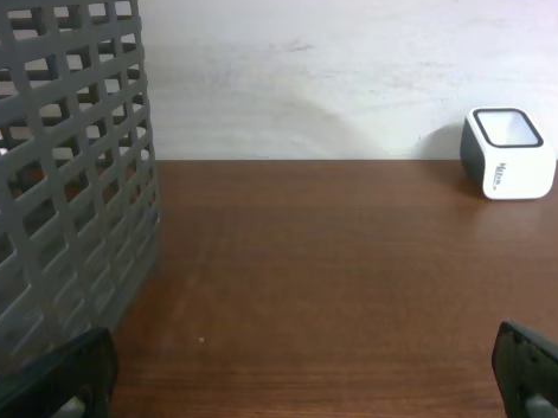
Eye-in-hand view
closest to lens, the point at (344,71) or the point at (133,185)	The point at (133,185).
the point at (351,224) range from camera	44 centimeters.
the point at (351,224) distance from the point at (326,295)	12 centimeters.
depth diff the point at (502,18) - the point at (326,295)	15 centimeters.
